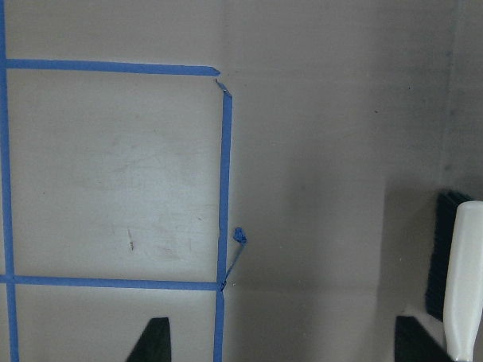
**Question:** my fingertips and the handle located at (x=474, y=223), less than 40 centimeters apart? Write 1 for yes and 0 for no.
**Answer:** 1

